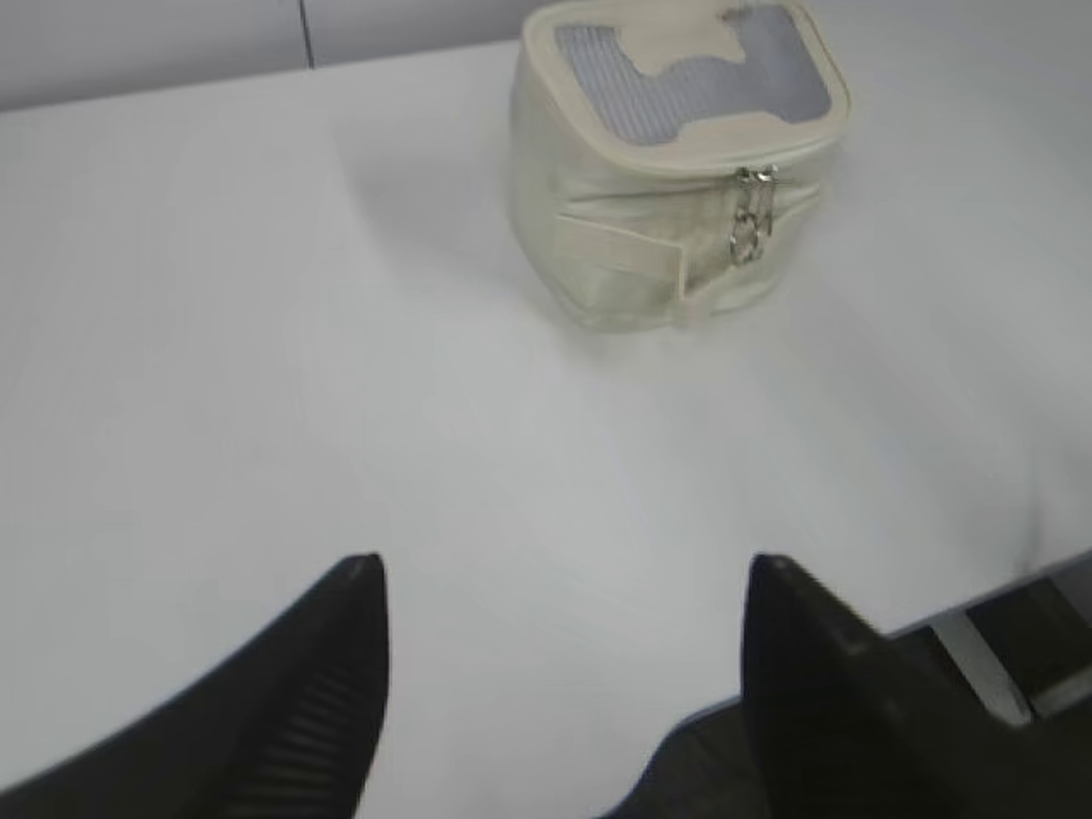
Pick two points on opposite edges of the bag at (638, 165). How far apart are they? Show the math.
True size ≈ 18.4 cm
Endpoints: (512, 165), (826, 165)
Apparent size = 826 - 512 = 314 px
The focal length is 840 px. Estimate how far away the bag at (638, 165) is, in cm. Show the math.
Distance = focal length * true size / apparent size = 840 * 18.4 / 314 = 49.2 cm
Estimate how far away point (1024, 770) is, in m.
0.069
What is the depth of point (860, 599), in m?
0.429
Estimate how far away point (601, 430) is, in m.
0.483
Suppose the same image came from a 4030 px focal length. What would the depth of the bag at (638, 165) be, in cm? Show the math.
Distance = focal length * true size / apparent size = 4030 * 18.4 / 314 = 236.2 cm
